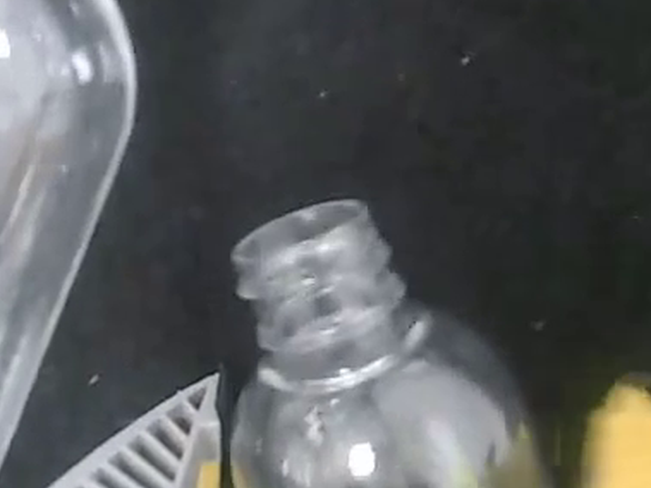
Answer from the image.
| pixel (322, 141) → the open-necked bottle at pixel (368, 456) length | 1.9 inches |
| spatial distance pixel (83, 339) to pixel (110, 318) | 0.2 inches |
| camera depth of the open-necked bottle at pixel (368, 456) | 4.2 inches |
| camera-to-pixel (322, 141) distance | 4.9 inches |
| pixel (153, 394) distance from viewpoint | 5.1 inches |
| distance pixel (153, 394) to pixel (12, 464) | 1.0 inches |
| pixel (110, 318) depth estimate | 4.9 inches |
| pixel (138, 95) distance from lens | 4.7 inches |
